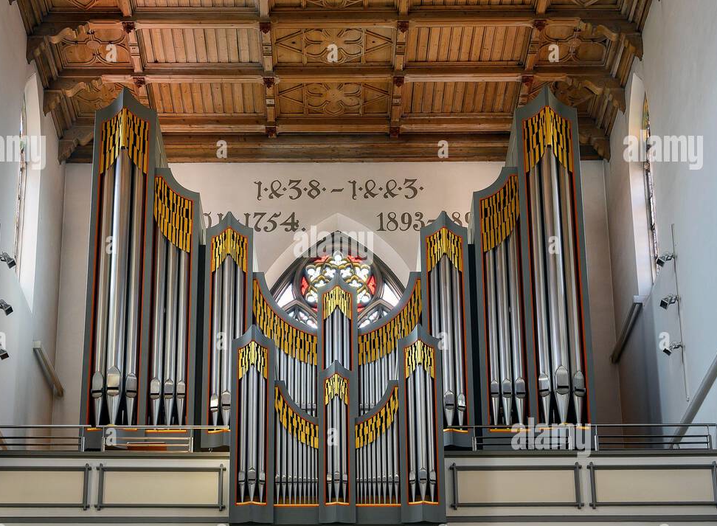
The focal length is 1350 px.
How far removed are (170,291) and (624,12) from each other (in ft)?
21.4

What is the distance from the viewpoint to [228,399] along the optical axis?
1345cm

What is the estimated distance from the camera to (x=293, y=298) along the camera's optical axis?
18.1m

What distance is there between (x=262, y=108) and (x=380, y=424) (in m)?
7.19

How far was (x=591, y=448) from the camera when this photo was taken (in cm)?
1299

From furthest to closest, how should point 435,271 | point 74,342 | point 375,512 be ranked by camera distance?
point 74,342, point 435,271, point 375,512

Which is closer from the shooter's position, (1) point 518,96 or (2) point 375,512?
(2) point 375,512

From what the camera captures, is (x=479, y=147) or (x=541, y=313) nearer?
(x=541, y=313)

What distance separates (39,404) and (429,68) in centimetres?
652

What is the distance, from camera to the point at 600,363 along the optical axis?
56.9ft

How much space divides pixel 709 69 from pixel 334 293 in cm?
438

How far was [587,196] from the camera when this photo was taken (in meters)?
18.3

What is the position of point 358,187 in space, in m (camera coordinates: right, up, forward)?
(-0.01, 1.04, 18.44)

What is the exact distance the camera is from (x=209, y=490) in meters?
12.5

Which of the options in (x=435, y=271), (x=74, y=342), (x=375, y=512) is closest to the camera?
(x=375, y=512)

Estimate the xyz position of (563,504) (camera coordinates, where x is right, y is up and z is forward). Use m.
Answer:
(1.91, -2.26, 12.56)

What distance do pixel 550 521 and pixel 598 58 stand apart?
23.5 ft

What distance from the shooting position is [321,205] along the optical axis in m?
18.3

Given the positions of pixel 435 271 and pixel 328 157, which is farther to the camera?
pixel 328 157

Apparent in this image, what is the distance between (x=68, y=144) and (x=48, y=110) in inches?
38.8

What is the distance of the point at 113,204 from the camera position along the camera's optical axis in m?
14.5

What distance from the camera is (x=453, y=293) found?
14.5m

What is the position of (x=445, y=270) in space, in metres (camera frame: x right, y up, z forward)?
(0.95, -0.08, 14.70)
